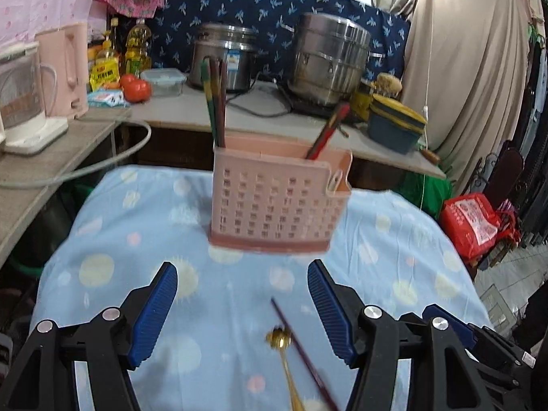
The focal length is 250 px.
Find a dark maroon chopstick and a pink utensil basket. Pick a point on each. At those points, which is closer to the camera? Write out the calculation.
Dark maroon chopstick: at (320, 383), depth ≈ 20.2 cm
Pink utensil basket: at (275, 201), depth ≈ 30.1 cm
Comparison: 20.2 < 30.1
Answer: dark maroon chopstick
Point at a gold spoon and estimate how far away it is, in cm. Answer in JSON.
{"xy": [277, 337], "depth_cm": 24.5}
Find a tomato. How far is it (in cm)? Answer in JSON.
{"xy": [136, 90], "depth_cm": 65.0}
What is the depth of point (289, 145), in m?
0.321
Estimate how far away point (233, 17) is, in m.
0.880
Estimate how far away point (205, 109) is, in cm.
69.3
